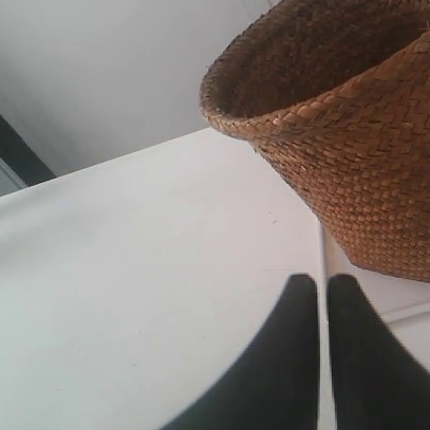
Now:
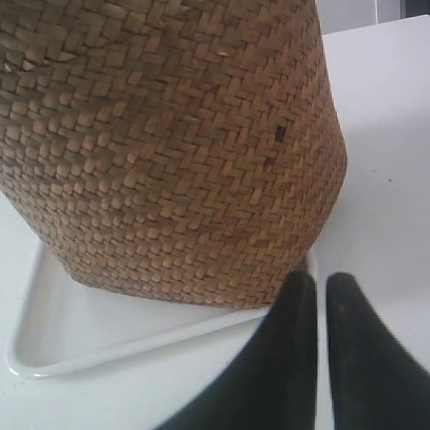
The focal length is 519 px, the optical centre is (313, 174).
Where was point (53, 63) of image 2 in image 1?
[371, 157]
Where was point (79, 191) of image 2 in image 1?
[376, 220]
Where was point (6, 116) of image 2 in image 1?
[339, 183]
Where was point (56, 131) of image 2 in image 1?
[367, 189]
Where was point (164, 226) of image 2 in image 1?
[429, 239]
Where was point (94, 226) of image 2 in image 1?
[382, 239]
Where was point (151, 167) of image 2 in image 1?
[423, 205]
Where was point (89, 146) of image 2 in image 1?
[386, 196]
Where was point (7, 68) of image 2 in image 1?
[345, 161]
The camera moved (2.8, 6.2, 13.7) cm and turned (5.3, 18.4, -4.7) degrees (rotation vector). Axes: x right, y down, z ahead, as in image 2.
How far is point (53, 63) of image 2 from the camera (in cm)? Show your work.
Match in image 1: (371, 157)
Lens distortion: small
With the camera's turn undone = (371, 157) rotated by (-5.3, -18.4, 4.7) degrees = (202, 203)
Shift in x = 202 - 53 = 149 px
Pixels from centre = 202 - 313 = -111 px
Depth = (focal length * move right - pixels from centre * move ahead) / shift = (519 * 2.8 - (-111) * 13.7) / 149 = (1453.2 - (-1520.7)) / 149 = 2973.9 / 149 = 20.0 cm
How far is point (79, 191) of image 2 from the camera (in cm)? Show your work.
Match in image 1: (376, 220)
Lens distortion: small
With the camera's turn undone = (376, 220) rotated by (-5.3, -18.4, 4.7) degrees = (201, 268)
Shift in x = 201 - 79 = 122 px
Pixels from centre = 201 - 313 = -112 px
Depth = (focal length * move right - pixels from centre * move ahead) / shift = (519 * 2.8 - (-112) * 13.7) / 122 = (1453.2 - (-1534.4)) / 122 = 2987.6 / 122 = 24.5 cm
